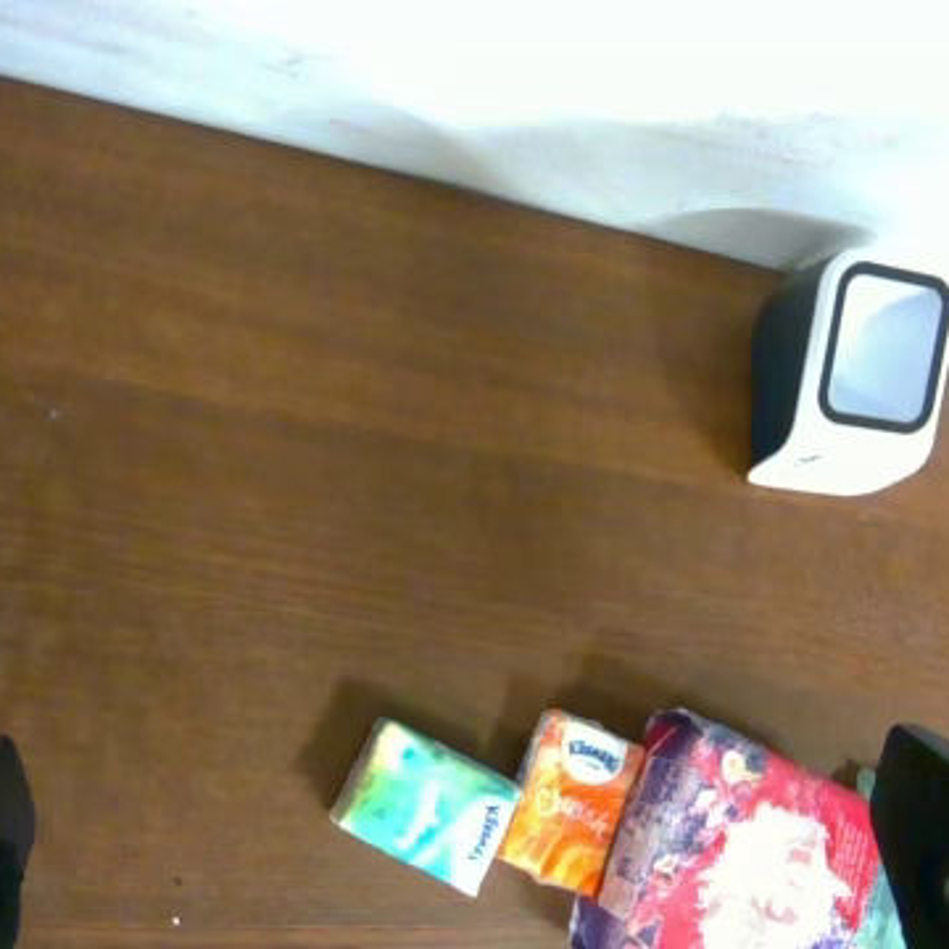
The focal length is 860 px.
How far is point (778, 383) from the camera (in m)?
0.483
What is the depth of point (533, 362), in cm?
48.6
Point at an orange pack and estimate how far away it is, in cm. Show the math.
Pixel: (581, 765)
Edge pixels: (541, 882), (595, 725)
Size in the image = sqrt((595 - 541)^2 + (882 - 725)^2) = 166 px
Physical size: about 7.8 cm
Depth = focal length * physical size / size in the image = 860 * 7.8 / 166 = 40.4 cm
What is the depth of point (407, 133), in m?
0.454
